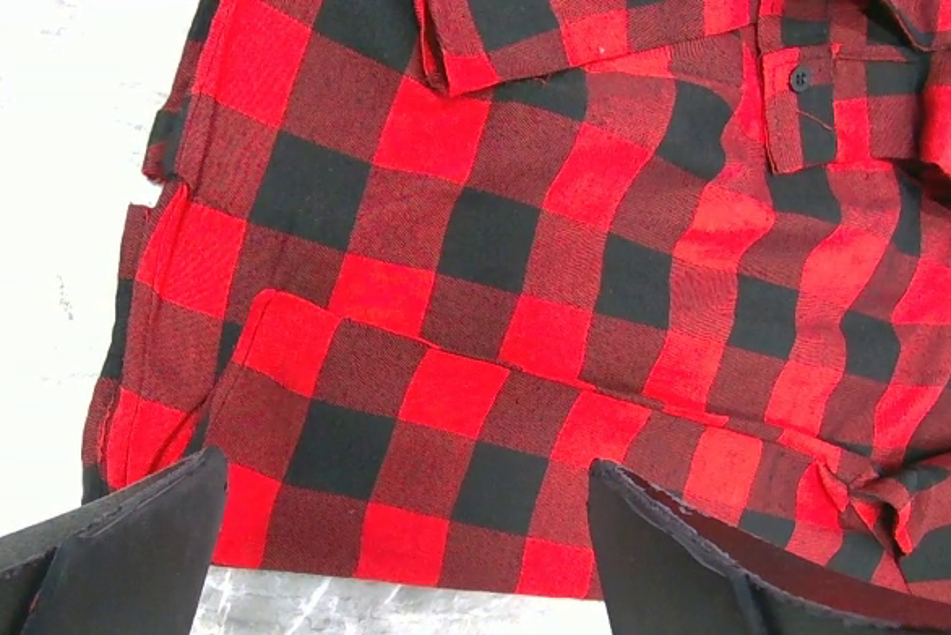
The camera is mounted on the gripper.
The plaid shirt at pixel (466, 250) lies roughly 14.9 cm from the fingertips.
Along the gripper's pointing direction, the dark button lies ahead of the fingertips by 25.0 cm.
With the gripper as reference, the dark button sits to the right.
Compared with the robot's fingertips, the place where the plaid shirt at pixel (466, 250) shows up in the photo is higher.
